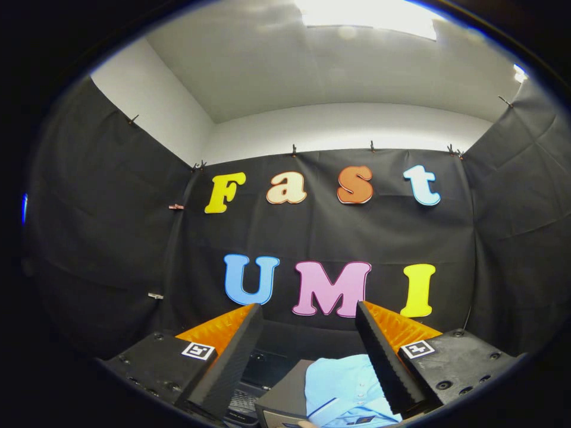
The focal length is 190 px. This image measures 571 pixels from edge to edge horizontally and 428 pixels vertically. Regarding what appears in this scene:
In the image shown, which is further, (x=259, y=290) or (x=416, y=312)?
(x=259, y=290)

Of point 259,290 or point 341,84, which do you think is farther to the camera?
point 341,84

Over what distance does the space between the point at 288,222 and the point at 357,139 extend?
3.933ft

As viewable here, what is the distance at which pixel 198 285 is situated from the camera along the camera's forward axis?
992mm

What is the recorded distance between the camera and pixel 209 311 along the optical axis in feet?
2.94

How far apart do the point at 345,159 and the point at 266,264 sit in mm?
836

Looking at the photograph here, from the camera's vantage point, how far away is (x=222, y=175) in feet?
4.46

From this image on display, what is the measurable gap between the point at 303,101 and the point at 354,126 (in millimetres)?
828

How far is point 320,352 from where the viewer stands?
25.56 inches

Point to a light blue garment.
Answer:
(349, 386)

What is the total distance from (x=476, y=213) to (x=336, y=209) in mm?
835

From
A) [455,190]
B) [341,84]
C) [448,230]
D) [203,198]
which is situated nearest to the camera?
[448,230]

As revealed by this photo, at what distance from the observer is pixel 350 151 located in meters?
1.14

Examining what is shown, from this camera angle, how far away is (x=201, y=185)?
1.38m

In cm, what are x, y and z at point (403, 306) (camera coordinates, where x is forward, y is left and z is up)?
(64.5, -50.4, -46.6)

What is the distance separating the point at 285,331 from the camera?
0.75 meters

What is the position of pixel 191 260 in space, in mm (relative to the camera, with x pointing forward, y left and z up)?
(1084, 596, -317)

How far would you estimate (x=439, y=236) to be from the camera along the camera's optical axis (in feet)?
2.40
